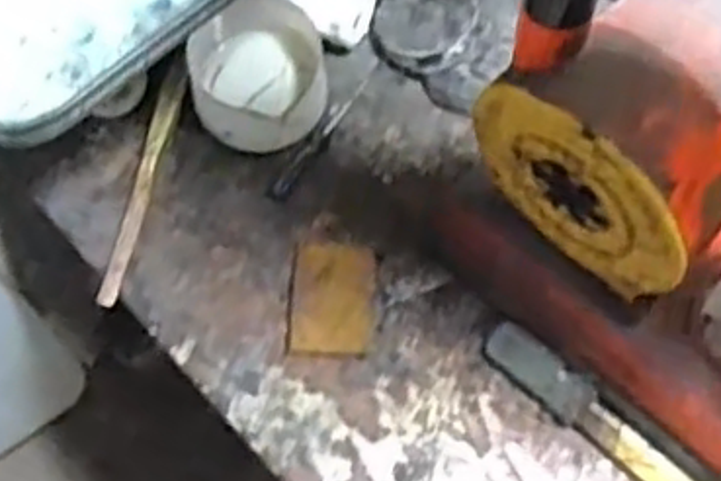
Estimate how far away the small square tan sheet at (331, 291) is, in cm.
69.2
